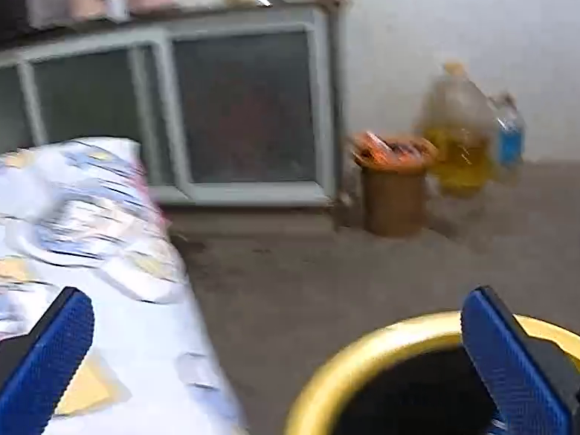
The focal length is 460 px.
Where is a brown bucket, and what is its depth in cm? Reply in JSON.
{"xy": [392, 191], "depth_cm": 136.6}
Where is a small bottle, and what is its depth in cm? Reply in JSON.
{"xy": [508, 117], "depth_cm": 163.1}
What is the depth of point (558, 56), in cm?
163.4
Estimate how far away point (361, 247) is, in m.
1.377
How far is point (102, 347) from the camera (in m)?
0.298
